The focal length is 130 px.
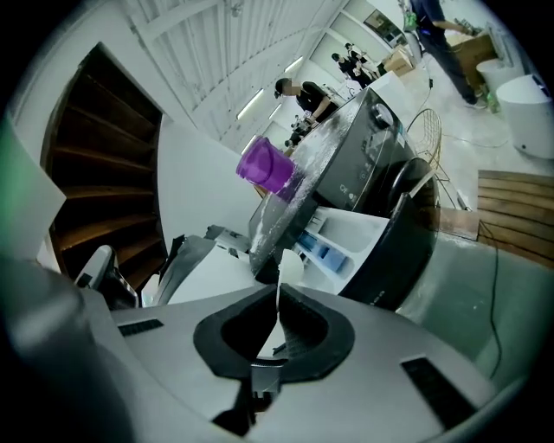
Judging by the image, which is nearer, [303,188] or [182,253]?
[303,188]

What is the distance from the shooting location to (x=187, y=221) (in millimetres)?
1459

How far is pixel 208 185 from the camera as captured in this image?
4.913 feet

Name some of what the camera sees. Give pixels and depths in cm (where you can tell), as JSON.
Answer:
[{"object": "purple plastic cup", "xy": [265, 164], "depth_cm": 40.1}, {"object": "white plastic detergent drawer", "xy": [364, 231]}]

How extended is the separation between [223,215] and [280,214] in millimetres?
1483

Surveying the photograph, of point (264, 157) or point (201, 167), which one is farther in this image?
point (201, 167)

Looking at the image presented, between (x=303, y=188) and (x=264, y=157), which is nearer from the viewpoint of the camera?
(x=303, y=188)

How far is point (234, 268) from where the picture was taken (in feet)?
1.590

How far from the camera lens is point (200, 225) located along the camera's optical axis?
152.5 centimetres

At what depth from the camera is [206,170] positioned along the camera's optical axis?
4.808 feet

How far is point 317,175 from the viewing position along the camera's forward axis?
240mm

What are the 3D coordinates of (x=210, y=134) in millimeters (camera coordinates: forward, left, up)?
(2767, 1752, 2233)

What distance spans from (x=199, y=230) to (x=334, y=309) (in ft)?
5.931

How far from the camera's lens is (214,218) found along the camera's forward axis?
1578 mm

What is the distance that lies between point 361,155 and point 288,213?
199mm

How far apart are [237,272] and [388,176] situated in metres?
0.567

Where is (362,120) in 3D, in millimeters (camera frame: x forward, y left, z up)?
(220, -186, 226)

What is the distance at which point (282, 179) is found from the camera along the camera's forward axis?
0.434m
